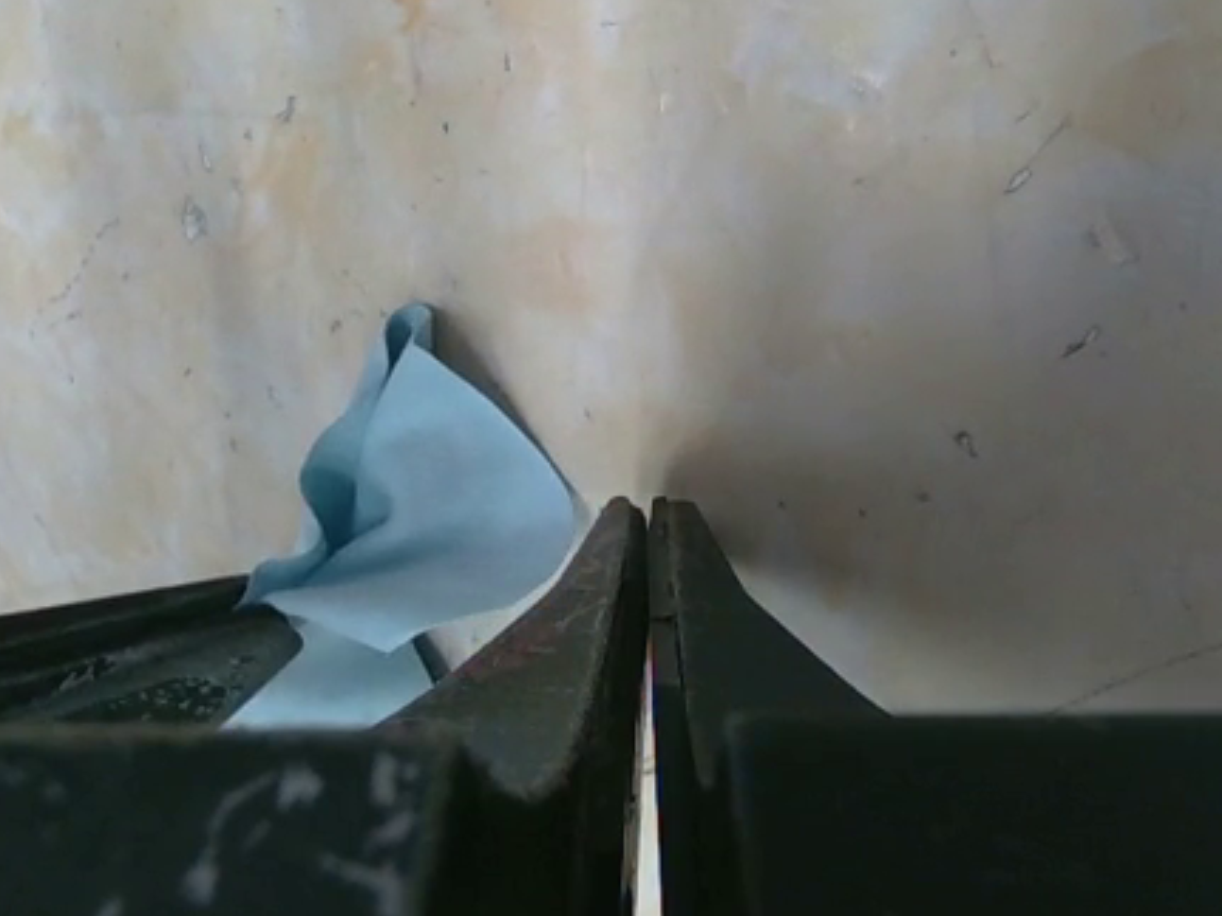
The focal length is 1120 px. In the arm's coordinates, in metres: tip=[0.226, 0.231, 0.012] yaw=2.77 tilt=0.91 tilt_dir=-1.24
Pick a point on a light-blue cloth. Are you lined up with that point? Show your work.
Light-blue cloth: pixel (443, 517)
Where the gripper would land if lowered vertically: (679, 511)
Offset right in the image ≈ -0.044 m
Offset up in the image ≈ -0.011 m
Image right, in the arm's axes = (cos(yaw), sin(yaw)) = (cos(2.77), sin(2.77)) = (-0.932, 0.363)
Image up, in the arm's axes = (-sin(yaw), cos(yaw)) = (-0.363, -0.932)
Move = offset right × image right + offset up × image up = -0.044 × (-0.932, 0.363) + (-0.011) × (-0.363, -0.932) = (0.045, -0.006) m
Target = tip + move = (0.226, 0.231) + (0.045, -0.006) = (0.271, 0.225) m
Length of the move = √(0.045² + (-0.006)²) = 0.045 m
Lined up (within 0.02 m)? 0.045 ≥ 0.02, so no
